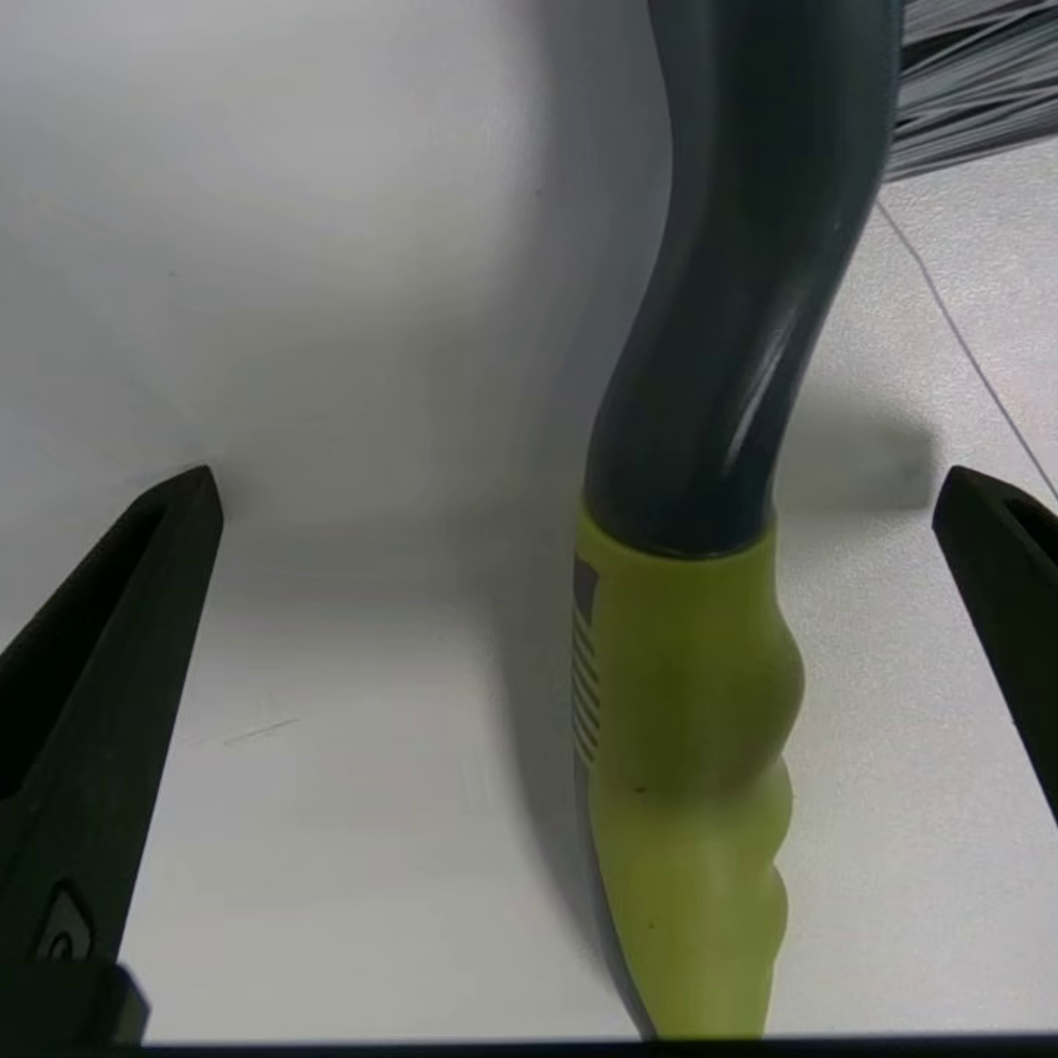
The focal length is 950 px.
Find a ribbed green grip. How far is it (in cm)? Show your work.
Location: (688, 779)
Opposite edges: (584, 772), (788, 772)
Span in pixels = 788 - 584 = 204 px
Physical span ~ 2.7 cm
Depth = focal length * physical span / span in pixels = 950 * 2.7 / 204 = 12.6 cm
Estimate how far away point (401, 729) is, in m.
0.14
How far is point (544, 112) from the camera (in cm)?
10.9
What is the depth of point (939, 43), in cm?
10.7
